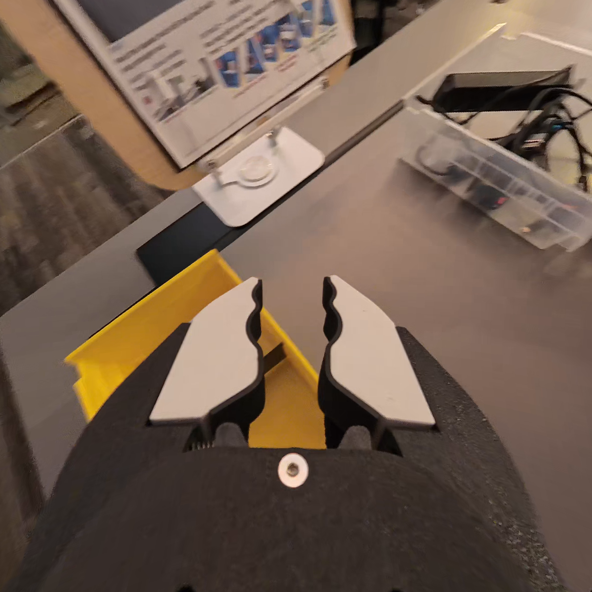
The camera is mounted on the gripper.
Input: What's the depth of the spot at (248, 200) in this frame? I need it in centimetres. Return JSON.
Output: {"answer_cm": 45.6}
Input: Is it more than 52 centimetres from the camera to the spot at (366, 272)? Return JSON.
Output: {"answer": false}
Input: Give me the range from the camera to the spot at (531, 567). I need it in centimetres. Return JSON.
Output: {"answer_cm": 4.1}
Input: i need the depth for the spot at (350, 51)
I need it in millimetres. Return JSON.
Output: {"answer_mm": 338}
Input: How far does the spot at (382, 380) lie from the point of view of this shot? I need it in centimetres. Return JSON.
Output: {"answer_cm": 7.2}
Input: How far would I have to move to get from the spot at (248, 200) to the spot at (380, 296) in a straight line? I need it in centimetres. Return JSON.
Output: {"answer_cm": 28.9}
